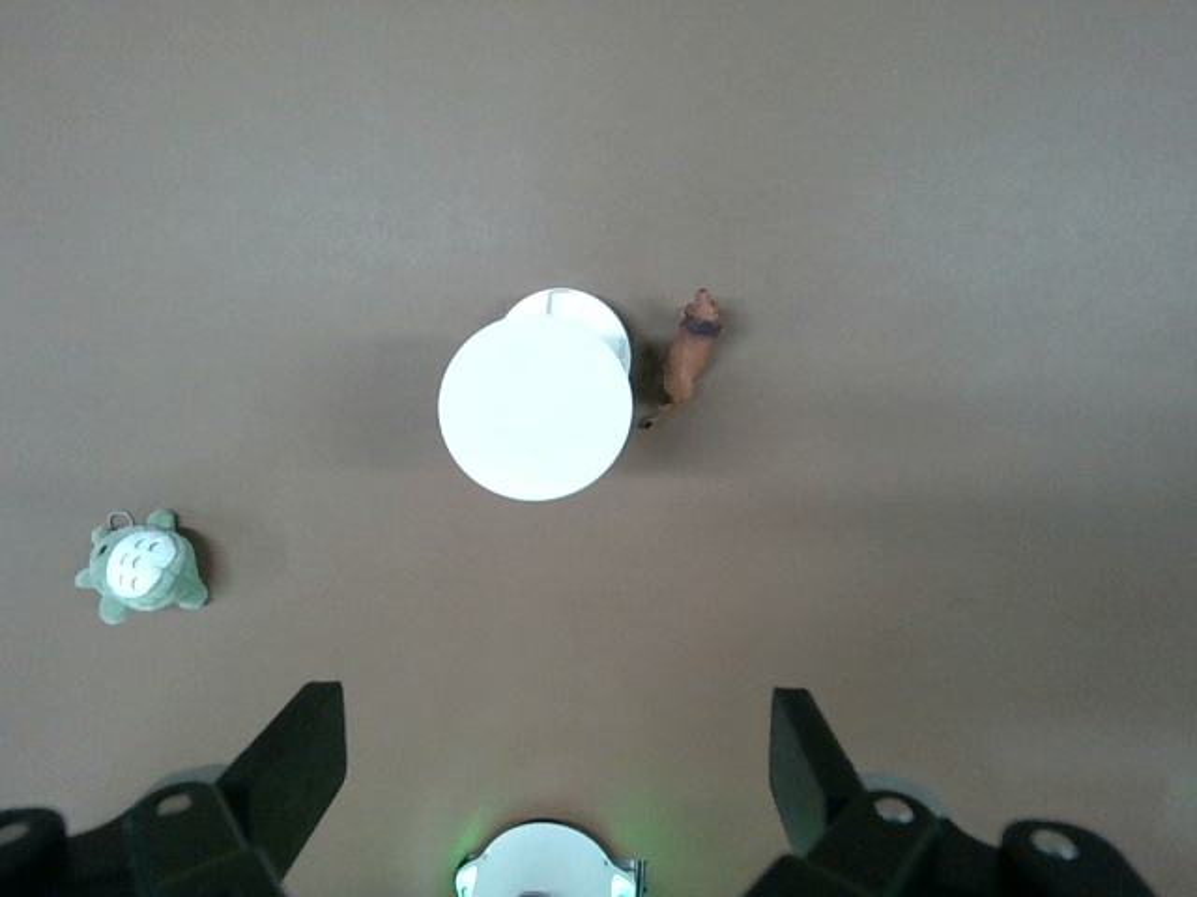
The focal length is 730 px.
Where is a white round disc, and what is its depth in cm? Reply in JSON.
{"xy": [533, 410], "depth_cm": 43.3}
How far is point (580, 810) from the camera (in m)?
0.735
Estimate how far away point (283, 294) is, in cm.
64.1
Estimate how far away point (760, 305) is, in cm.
63.0
